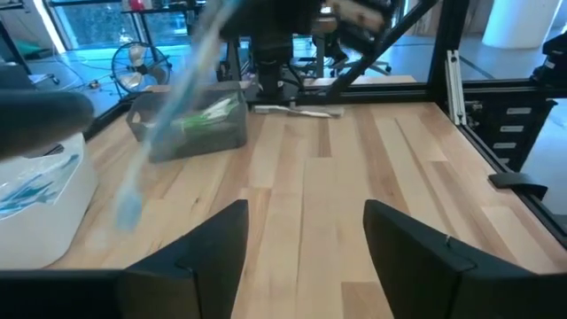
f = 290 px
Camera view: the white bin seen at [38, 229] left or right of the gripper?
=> Left!
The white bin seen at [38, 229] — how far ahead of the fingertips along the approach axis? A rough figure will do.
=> Something like 164 mm.
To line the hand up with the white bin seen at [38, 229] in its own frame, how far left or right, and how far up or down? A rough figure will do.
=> It's 276 mm to the left and 117 mm down.
